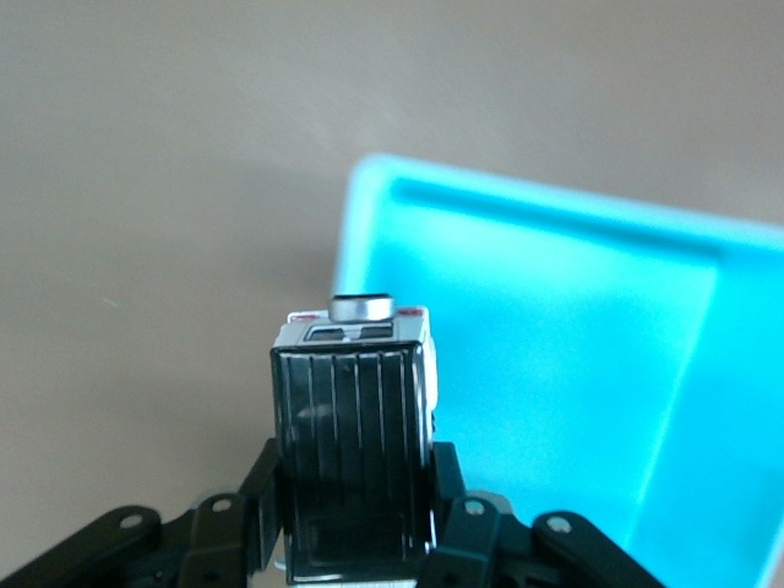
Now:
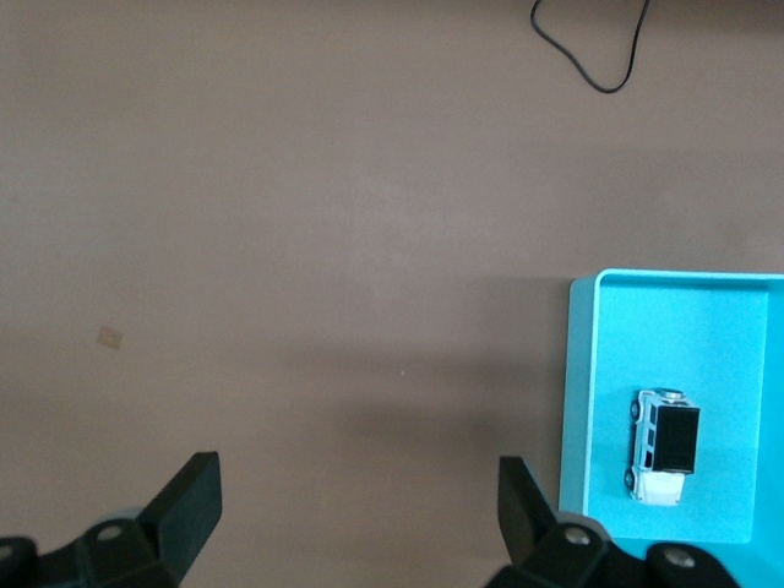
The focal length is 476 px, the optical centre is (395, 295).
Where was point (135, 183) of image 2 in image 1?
out of view
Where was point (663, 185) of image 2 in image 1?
[583, 43]
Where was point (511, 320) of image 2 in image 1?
[285, 243]
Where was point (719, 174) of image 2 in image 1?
[689, 37]
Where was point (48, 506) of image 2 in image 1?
out of view
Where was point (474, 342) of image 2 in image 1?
[222, 270]
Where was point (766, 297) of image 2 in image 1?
[714, 272]
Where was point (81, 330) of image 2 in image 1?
out of view
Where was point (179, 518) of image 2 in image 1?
on the gripper
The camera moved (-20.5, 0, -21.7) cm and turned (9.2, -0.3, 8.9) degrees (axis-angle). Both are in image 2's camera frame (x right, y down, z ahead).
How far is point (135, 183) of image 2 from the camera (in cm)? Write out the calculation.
In image 1: out of view, so can't triangulate
Depth by eye ≈ 54.8 cm
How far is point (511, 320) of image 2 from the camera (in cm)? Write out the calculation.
In image 1: (285, 243)
Lens distortion: small
Corrected for the turn = (285, 243) rotated by (-9.2, 0.3, -8.9) degrees = (287, 337)
Parallax in x = 287 − 511 = -224 px
Pixels from centre = 287 − 395 = -108 px
Depth = (focal length × move right − pixels from centre × move ahead) / parallax = (476 × (-20.5) − (-108) × (-21.7)) / (-224) = (-9758 − 2343.6) / (-224) = -12101.6 / (-224) = 54.0 cm
